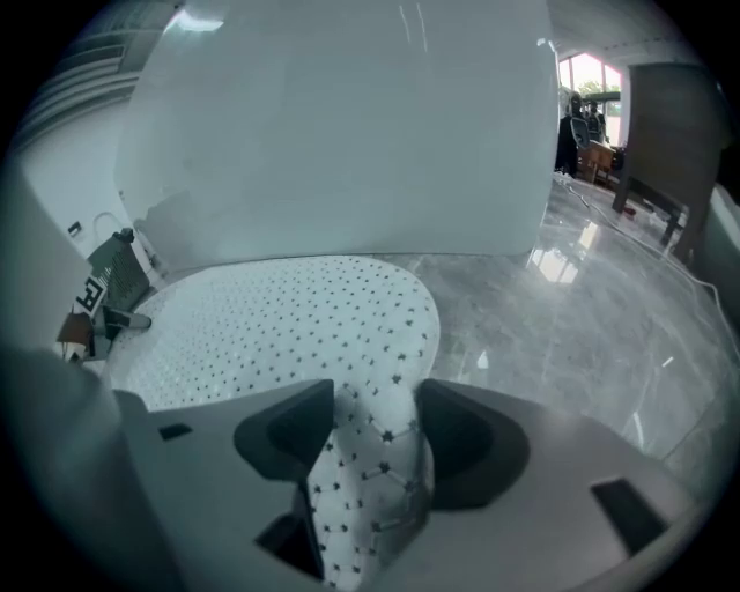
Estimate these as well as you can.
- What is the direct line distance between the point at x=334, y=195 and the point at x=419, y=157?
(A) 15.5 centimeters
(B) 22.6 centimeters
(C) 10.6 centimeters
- C
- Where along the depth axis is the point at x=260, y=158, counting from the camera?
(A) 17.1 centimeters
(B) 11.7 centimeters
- A
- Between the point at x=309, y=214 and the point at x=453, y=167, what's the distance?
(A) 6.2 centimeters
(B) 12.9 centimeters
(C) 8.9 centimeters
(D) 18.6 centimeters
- D
